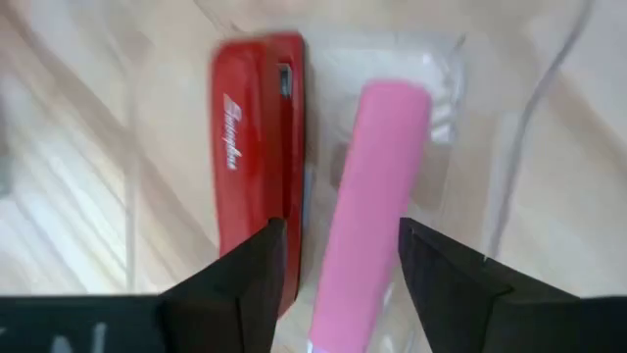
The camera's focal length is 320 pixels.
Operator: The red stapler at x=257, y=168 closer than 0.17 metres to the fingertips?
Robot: Yes.
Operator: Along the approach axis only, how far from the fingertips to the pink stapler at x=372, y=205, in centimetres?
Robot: 2.8 centimetres.
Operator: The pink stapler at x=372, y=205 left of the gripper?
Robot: No.
